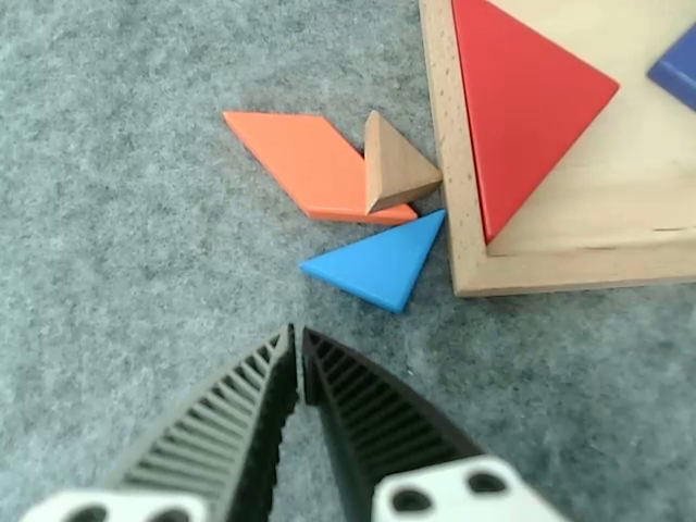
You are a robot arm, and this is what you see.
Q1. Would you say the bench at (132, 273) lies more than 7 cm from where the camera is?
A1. Yes

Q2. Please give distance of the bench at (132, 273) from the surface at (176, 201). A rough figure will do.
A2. I get 3 cm.

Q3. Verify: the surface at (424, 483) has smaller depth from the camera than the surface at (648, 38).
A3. Yes

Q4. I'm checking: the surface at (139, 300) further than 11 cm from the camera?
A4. Yes

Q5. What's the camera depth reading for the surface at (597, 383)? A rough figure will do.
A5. I'd estimate 14 cm.

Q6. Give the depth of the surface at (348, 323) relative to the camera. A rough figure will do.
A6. It's 15 cm away.

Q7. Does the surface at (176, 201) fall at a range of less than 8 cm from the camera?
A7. No

